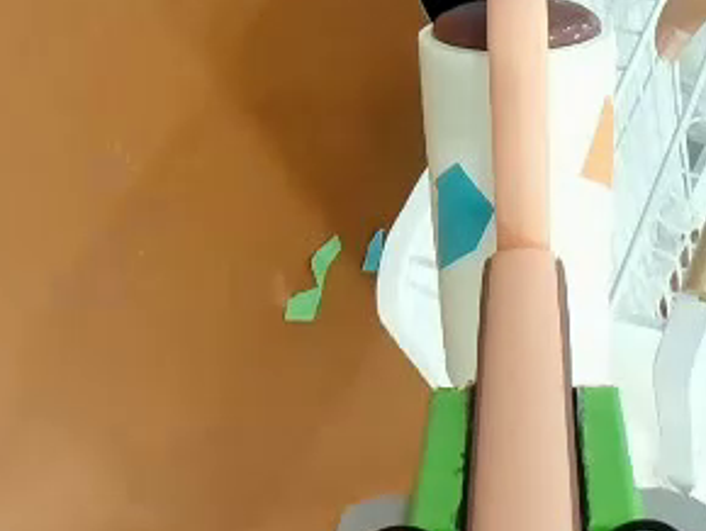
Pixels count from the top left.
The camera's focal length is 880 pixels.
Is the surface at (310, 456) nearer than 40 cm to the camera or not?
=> Nope
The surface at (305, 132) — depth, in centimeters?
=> Approximately 56.3 cm
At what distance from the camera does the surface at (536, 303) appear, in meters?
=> Approximately 0.138 m
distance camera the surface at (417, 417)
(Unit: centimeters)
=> Approximately 81.4 cm
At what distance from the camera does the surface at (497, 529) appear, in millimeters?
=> Approximately 106 mm
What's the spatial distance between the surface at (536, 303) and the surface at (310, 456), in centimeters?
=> Approximately 57.5 cm
